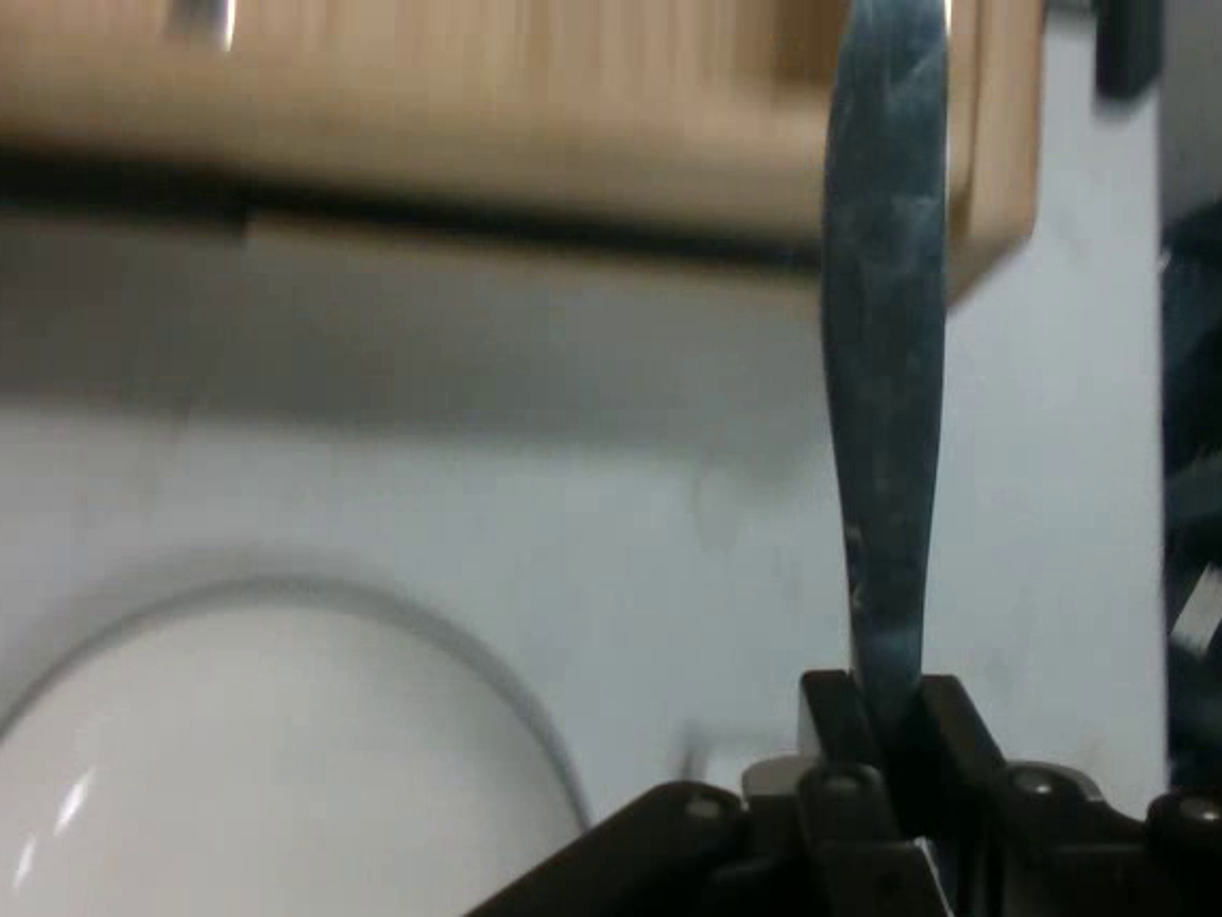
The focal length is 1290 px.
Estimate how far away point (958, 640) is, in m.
0.408
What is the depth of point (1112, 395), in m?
0.432
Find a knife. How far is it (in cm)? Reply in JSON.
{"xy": [886, 363], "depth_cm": 16.7}
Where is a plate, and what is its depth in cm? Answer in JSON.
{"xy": [242, 832], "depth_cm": 37.1}
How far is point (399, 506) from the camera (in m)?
0.398
